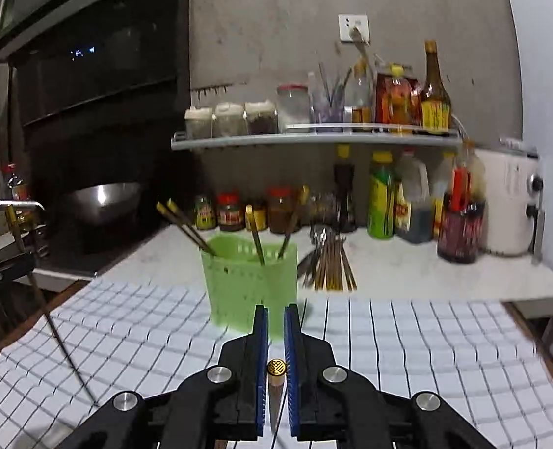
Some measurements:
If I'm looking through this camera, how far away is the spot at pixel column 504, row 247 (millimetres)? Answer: 638
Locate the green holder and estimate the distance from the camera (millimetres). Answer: column 249, row 283, 424 millimetres
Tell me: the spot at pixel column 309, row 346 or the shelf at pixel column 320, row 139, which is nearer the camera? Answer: spot at pixel column 309, row 346
